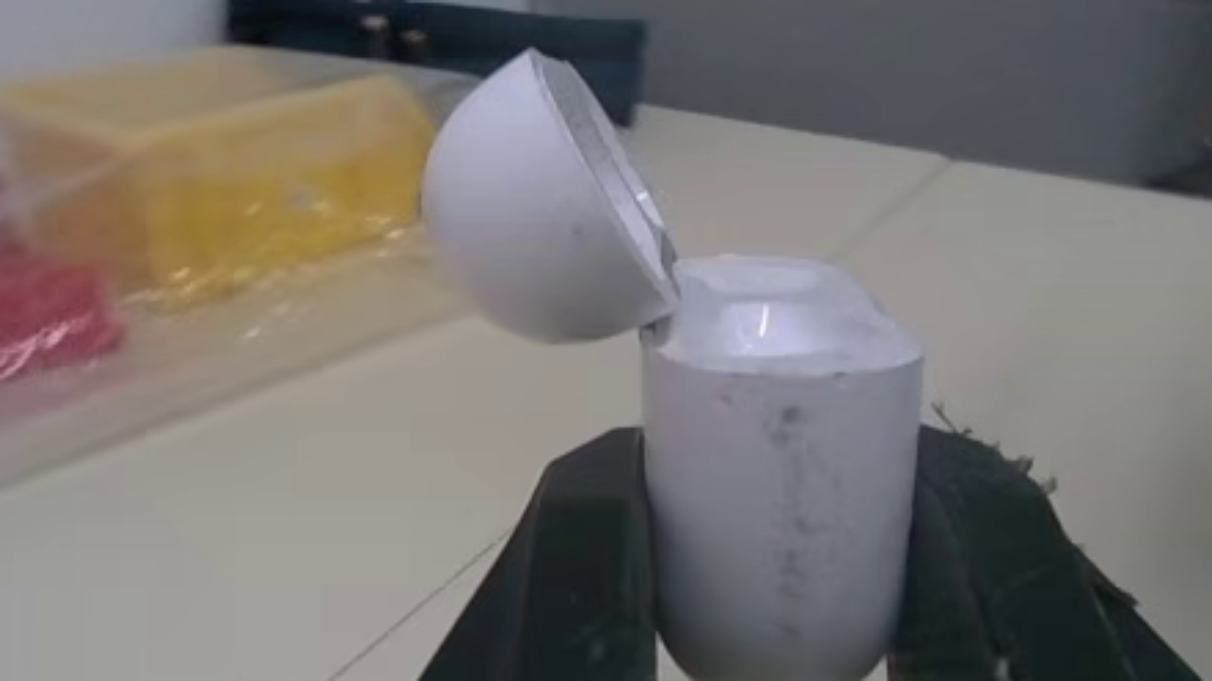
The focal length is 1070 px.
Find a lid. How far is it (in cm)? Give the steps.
Position in the image: (544, 221)
Opposite edges: (470, 93), (607, 336)
Apparent size = sqrt((607 - 470)^2 + (336 - 93)^2) = 279 px
Real size ≈ 2.0 cm
Depth = focal length * real size / apparent size = 1070 * 2.0 / 279 = 7.7 cm
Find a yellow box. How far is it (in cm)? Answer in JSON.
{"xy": [199, 172], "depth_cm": 44.8}
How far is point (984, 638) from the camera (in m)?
0.064
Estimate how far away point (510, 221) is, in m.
0.073
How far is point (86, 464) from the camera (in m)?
0.328
